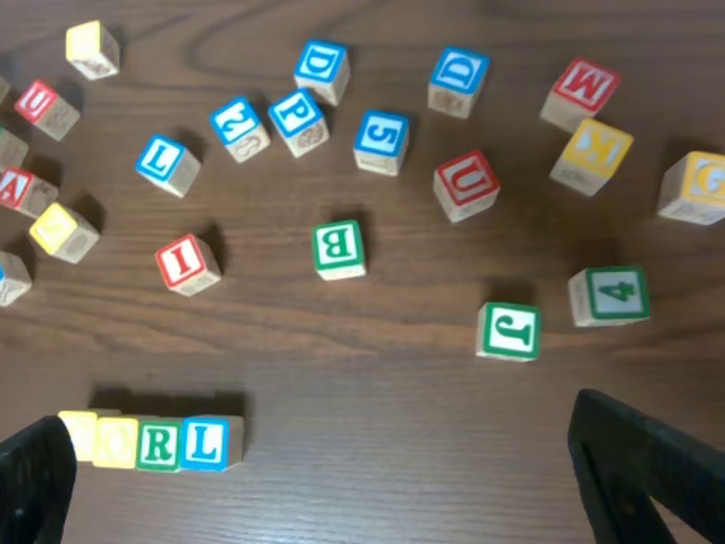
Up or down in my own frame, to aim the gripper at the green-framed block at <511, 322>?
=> Down
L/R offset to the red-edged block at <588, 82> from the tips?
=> Right by 17.4 cm
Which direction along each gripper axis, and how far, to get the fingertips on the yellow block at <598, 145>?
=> Right by 17.5 cm, then up by 1.7 cm, then forward by 22.7 cm
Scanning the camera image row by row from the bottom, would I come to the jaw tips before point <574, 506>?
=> No
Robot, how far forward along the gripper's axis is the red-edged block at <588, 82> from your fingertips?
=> 25.4 cm
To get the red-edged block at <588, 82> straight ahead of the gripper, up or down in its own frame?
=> Up
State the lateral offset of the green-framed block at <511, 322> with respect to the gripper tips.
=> Right by 11.6 cm
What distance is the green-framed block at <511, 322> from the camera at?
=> 28.0 cm
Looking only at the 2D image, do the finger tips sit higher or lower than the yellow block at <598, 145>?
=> Lower
